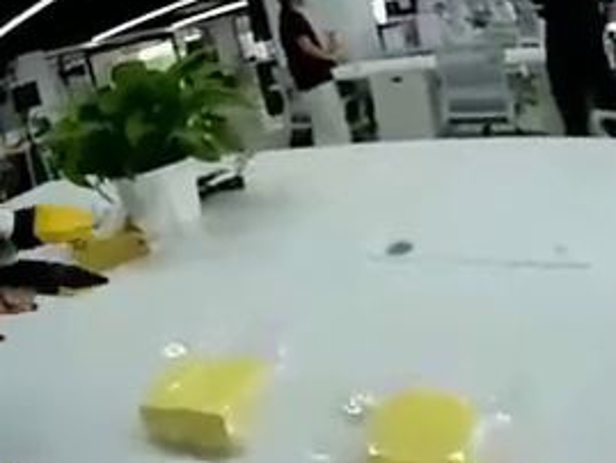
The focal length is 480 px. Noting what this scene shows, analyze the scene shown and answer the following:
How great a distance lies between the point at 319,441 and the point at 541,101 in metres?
3.338

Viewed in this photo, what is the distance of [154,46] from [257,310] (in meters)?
5.571

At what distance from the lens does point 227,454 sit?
0.348m

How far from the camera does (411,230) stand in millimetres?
678

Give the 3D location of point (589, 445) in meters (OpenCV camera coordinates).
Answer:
(0.209, 0.146, 0.281)

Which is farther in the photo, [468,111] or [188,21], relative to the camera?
[188,21]

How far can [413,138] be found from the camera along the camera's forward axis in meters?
3.219

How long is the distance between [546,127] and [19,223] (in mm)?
3428

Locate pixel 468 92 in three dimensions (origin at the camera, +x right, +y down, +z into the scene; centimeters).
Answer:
(106.5, -91.1, 297.3)

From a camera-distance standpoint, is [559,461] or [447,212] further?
[447,212]

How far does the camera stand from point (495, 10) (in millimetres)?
5161

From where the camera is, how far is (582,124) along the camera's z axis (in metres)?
2.418

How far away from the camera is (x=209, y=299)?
59.9 centimetres

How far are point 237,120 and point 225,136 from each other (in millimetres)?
37

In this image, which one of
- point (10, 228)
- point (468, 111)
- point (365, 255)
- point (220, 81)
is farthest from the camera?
point (468, 111)

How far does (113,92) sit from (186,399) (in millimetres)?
562

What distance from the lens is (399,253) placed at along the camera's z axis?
24.47 inches

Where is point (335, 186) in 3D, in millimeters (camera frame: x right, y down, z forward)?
(53, -86, 927)

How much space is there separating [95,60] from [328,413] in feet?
19.585

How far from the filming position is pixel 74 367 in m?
0.497

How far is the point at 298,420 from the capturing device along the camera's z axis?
1.222 feet

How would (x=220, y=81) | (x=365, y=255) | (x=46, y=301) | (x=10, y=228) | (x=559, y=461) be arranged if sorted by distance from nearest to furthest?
(x=559, y=461) < (x=10, y=228) < (x=365, y=255) < (x=46, y=301) < (x=220, y=81)

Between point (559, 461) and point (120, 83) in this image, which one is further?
point (120, 83)
